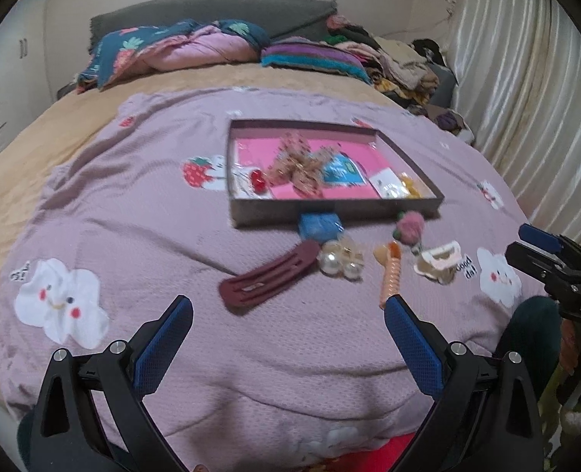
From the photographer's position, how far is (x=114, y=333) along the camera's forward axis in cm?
16.0

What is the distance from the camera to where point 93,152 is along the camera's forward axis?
28.5cm

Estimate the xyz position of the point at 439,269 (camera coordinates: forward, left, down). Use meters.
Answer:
(0.235, -0.173, 0.039)

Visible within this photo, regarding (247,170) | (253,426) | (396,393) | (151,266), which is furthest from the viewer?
(247,170)

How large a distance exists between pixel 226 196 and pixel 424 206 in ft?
0.899

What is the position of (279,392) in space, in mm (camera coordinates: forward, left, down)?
(153, 8, 120)

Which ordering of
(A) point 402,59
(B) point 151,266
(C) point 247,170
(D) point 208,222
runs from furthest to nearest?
(A) point 402,59 > (C) point 247,170 > (D) point 208,222 > (B) point 151,266

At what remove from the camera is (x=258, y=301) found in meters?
0.200

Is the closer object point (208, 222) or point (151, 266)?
point (151, 266)

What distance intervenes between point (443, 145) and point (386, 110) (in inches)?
9.40

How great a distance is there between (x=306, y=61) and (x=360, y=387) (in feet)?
4.360

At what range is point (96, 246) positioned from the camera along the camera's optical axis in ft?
0.676

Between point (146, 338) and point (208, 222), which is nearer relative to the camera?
point (146, 338)

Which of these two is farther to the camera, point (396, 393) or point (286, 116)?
point (286, 116)

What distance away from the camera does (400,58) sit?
1.312 m

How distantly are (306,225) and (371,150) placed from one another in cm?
29.1

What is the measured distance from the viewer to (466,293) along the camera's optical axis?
0.239m

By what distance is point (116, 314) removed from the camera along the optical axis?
173 millimetres

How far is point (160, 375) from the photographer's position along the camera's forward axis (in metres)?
0.067

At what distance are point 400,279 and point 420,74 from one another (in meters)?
1.920

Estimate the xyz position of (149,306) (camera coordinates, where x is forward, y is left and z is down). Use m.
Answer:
(0.182, 0.128, 0.064)

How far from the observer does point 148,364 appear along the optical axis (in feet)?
0.201

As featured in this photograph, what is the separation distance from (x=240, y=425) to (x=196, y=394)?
42mm
